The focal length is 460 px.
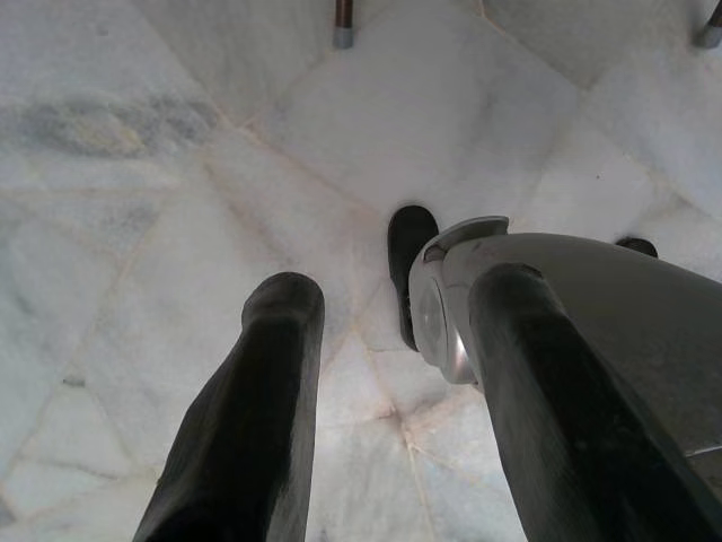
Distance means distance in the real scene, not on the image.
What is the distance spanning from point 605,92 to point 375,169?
1.006 ft

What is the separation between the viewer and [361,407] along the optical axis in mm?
628

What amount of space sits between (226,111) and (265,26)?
114 mm

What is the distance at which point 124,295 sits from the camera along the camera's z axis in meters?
0.61

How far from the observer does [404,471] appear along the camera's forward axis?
637mm

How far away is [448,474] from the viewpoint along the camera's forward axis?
25.07 inches

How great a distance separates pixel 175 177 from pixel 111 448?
386 mm

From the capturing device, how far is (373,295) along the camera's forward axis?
1.998 feet

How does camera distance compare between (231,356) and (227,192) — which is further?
(227,192)

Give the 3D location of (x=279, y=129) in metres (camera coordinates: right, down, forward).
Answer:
(-0.108, -0.177, 0.583)

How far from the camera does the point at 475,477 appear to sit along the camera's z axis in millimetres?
637

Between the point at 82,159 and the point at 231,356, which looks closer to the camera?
the point at 231,356

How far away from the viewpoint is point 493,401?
0.09 metres

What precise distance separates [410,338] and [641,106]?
417 mm

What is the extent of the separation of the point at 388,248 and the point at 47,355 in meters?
0.48

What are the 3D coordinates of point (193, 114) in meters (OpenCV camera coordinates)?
(-0.217, -0.195, 0.582)

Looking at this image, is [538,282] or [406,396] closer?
[538,282]

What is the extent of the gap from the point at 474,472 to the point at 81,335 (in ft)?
1.86

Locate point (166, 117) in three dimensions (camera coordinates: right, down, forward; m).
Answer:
(-0.252, -0.191, 0.583)

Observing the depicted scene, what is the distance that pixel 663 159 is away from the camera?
1.935ft

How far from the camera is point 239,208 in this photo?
595 mm
